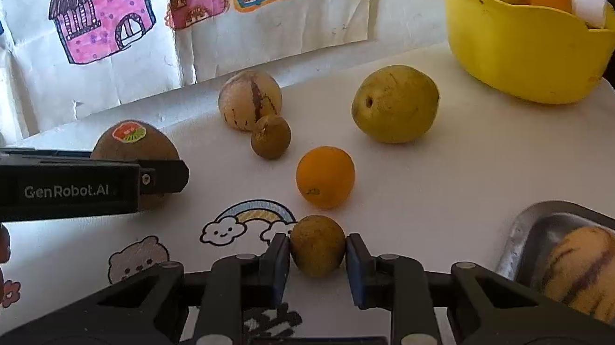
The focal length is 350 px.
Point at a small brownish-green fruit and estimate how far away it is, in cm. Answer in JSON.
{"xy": [317, 238], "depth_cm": 13.4}
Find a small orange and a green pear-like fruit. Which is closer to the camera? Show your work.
Small orange: at (325, 175), depth: about 18.3 cm
Green pear-like fruit: at (395, 106), depth: about 20.8 cm
Depths: 18.3 < 20.8
Closer to the camera: small orange
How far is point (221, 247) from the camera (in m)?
0.178
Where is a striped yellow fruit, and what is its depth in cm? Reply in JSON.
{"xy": [589, 274], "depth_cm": 10.5}
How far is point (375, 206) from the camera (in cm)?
19.6
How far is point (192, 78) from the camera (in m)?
0.252
